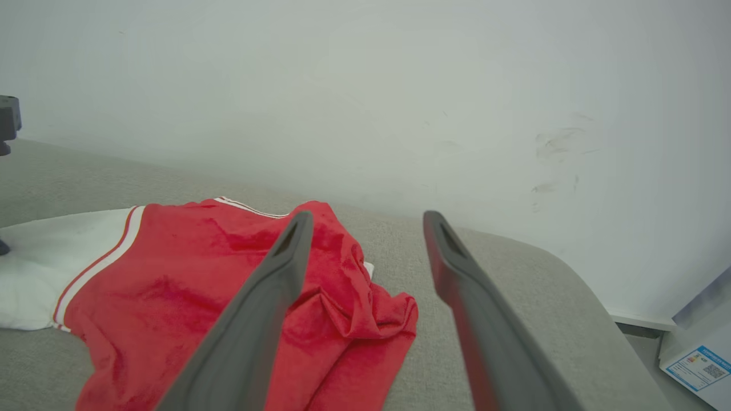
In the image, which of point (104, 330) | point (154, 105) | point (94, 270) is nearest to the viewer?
point (104, 330)

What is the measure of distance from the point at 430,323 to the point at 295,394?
13.8 centimetres

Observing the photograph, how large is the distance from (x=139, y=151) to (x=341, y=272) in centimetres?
65.3

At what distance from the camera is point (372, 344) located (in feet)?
0.702

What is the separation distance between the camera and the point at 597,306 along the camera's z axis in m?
0.334

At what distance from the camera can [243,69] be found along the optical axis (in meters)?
0.502

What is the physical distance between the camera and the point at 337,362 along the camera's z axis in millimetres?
200

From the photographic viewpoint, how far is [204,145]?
59.2 centimetres

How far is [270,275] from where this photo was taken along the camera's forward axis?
0.079 m

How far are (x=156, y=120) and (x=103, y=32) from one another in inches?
6.97

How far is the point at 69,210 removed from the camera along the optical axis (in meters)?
0.296

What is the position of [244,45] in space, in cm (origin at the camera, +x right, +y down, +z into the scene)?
(-21.0, -27.8, 48.1)

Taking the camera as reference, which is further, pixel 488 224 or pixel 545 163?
pixel 488 224

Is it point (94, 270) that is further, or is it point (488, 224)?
point (488, 224)

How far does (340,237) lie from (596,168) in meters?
0.544

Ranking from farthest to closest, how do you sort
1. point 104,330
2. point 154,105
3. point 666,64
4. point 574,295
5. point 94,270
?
point 154,105 → point 666,64 → point 574,295 → point 94,270 → point 104,330

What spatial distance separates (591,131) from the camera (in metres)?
0.481

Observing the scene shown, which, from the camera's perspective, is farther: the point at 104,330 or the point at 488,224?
the point at 488,224

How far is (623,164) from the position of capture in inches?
19.80

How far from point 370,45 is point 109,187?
0.432m

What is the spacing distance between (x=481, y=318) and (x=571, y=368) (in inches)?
10.92

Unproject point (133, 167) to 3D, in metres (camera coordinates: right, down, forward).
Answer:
(-0.347, -0.054, 0.408)

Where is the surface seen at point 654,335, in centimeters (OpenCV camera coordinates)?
(80.8, 36.8, 72.0)
